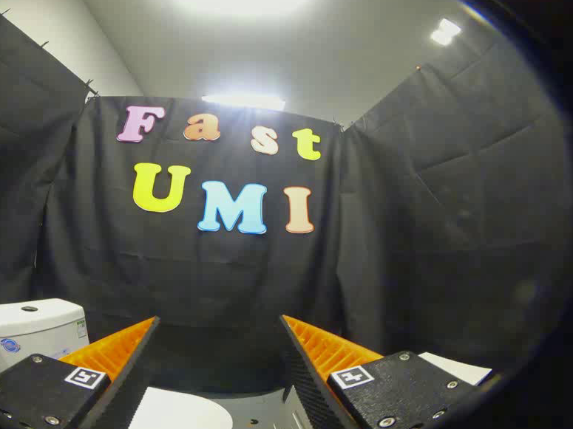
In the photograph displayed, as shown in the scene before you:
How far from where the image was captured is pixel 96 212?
0.977m

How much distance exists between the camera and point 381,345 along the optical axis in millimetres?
805

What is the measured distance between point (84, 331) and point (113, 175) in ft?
3.281

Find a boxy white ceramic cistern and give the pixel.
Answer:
(32, 331)

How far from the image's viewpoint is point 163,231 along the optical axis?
1.077m

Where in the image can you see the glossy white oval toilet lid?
(180,427)

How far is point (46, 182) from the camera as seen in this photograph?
2.684 feet

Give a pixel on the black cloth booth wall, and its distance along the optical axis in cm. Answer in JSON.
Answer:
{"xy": [206, 275], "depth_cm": 106.2}

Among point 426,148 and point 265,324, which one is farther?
point 265,324

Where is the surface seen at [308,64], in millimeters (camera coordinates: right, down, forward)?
(413, -2099, 2452)

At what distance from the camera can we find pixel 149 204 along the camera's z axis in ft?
3.635

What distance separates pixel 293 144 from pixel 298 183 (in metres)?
0.349

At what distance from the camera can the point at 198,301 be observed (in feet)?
3.319

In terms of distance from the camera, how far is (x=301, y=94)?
3.085m

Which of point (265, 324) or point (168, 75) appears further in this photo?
point (168, 75)

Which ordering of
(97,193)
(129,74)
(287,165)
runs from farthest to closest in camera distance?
1. (129,74)
2. (287,165)
3. (97,193)

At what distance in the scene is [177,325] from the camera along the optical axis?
37.17 inches

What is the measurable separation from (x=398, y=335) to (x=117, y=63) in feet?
12.697

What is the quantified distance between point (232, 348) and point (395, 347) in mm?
754

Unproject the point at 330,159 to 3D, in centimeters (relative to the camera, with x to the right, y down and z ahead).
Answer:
(30.9, -41.3, 157.4)
